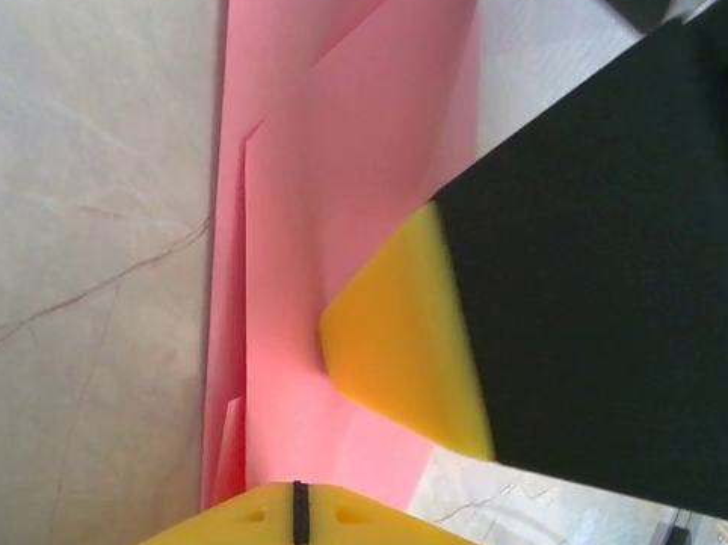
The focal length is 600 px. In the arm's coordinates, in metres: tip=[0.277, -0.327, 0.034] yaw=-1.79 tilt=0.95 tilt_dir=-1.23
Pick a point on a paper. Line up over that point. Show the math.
Paper: pixel (307, 230)
Where the gripper would land: (236, 496)
Error right in the picture ≈ 0.016 m
Error up in the picture ≈ 0.047 m
Picture right, in the arm's axes = (cos(yaw), sin(yaw)) = (cos(-1.79), sin(-1.79)) = (-0.217, -0.976)
Picture up, in the arm's axes = (-sin(yaw), cos(yaw)) = (0.976, -0.217)
Move = error right × picture right + error up × picture up = 0.016 × (-0.217, -0.976) + 0.047 × (0.976, -0.217) = (0.042, -0.026) m
Goal = tip + move = (0.277, -0.327) + (0.042, -0.026) = (0.319, -0.353) m
Length of the move = √(0.042² + (-0.026)²) = 0.049 m
Lined up before the move (within 0.02 m)? 0.049 ≥ 0.02, so no
